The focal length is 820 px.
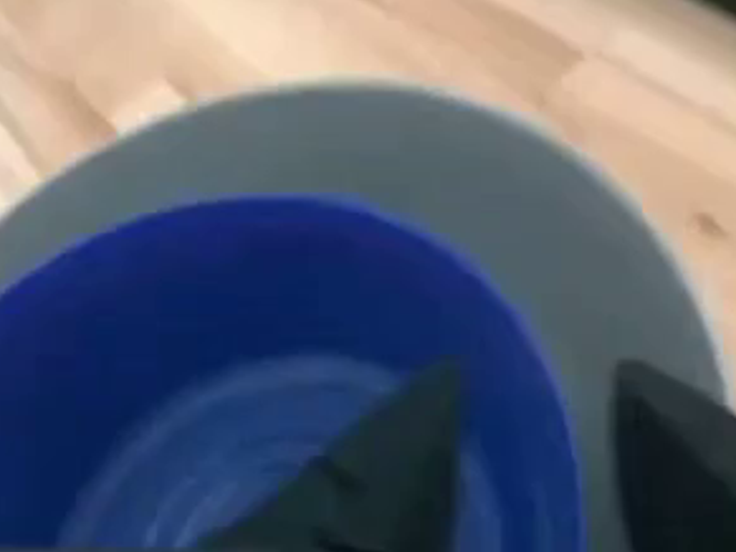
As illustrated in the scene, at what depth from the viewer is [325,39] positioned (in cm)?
27.7

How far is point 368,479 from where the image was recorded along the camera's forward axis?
7.1 centimetres

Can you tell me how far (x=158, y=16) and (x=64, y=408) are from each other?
179mm

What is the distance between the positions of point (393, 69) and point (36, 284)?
0.14 metres

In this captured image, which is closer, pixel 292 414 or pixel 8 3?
pixel 292 414

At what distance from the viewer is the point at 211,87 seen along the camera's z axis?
0.907 feet

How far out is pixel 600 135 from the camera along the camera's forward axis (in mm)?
234

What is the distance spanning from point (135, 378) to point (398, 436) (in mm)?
106

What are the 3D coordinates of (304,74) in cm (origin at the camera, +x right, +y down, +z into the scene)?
(-2.0, -6.6, 27.0)

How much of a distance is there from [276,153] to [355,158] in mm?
17

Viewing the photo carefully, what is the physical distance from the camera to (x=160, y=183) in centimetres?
18.3

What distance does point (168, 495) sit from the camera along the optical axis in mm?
175

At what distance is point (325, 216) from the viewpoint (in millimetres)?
158

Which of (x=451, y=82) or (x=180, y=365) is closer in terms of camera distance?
(x=180, y=365)

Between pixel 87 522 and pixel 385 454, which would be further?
pixel 87 522

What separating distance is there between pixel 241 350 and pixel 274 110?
2.08 inches

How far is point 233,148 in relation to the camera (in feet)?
0.61

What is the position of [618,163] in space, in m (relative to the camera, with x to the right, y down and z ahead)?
(0.072, -0.032, 0.229)

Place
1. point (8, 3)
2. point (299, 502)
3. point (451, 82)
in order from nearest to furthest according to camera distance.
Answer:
point (299, 502) → point (451, 82) → point (8, 3)

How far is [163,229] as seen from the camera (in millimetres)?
161

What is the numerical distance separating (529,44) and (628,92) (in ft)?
0.12

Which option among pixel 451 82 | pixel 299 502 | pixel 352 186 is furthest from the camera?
pixel 451 82

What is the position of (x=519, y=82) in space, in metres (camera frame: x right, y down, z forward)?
(0.048, -0.061, 0.251)
